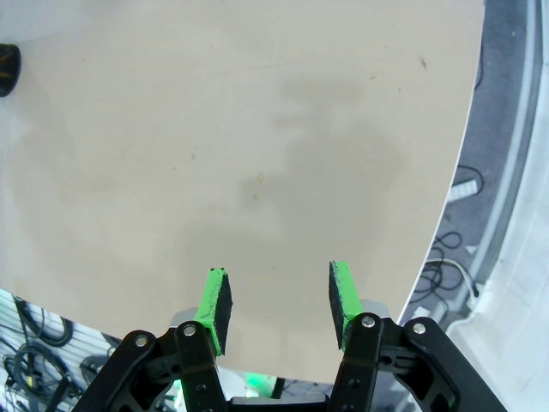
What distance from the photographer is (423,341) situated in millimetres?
89

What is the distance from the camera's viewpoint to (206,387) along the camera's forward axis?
7.9 centimetres

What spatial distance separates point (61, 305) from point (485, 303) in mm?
1745

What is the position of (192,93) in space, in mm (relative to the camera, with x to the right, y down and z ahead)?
(-89, -129, 312)

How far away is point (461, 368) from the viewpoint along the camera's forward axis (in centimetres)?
7.6

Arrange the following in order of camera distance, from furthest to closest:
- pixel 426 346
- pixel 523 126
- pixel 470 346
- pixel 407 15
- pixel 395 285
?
pixel 470 346 > pixel 523 126 > pixel 395 285 > pixel 407 15 > pixel 426 346

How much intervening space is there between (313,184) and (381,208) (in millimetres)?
85

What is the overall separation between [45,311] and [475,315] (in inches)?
72.17

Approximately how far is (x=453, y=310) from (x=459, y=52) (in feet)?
5.133

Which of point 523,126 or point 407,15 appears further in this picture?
point 523,126

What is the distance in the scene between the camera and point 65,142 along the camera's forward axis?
32.6 cm

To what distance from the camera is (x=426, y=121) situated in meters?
0.319

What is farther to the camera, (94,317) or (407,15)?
(94,317)

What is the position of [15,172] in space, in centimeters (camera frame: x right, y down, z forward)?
(-37.9, -5.8, 33.7)

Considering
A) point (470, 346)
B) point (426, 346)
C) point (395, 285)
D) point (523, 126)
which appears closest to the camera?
point (426, 346)

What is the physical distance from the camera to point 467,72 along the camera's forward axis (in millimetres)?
296

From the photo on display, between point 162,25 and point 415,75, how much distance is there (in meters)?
0.290

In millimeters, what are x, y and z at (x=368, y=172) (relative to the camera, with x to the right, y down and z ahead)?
(104, -44, 336)

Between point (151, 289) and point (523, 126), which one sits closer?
point (151, 289)

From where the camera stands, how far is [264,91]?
31.2cm

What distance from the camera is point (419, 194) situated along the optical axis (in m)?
0.344

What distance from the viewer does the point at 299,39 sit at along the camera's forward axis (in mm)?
295

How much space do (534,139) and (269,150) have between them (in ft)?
5.218
